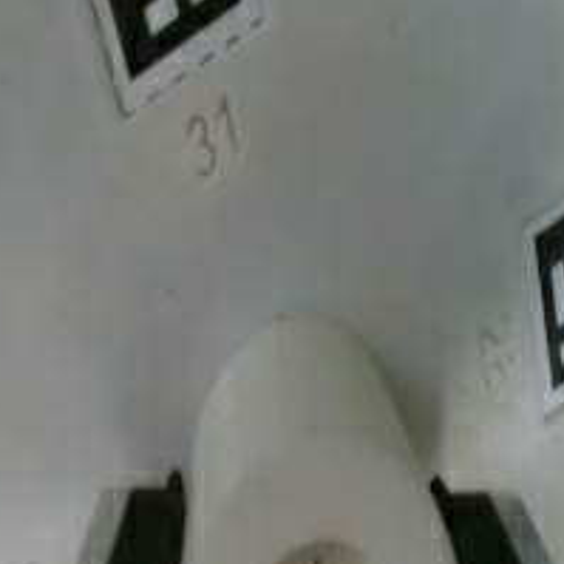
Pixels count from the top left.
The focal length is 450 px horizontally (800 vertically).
What's the camera's distance to point <140, 236>?
8.0 cm or so.
Range to point <327, 282>?
8.5 cm, roughly.
Guess how far point <395, 307> is from the lens.
Somewhere near 8.8 cm.
Estimate the camera's range to point <301, 137>.
8.1 cm from the camera.
depth of point <367, 194>
Maybe 8.4 cm.
